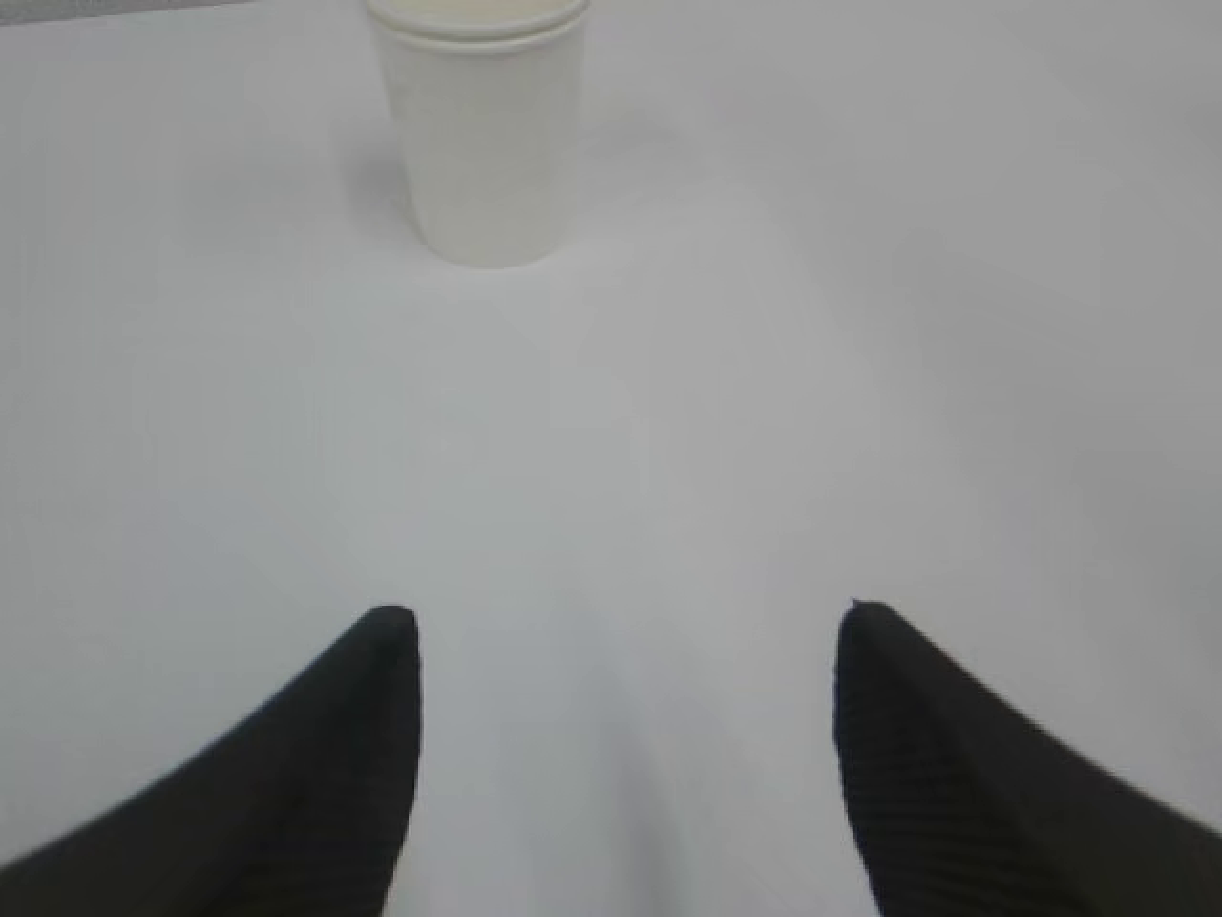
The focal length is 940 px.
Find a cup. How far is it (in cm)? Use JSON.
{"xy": [482, 125], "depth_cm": 27.3}
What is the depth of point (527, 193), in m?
0.298
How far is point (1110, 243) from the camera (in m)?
0.336
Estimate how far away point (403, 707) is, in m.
0.111
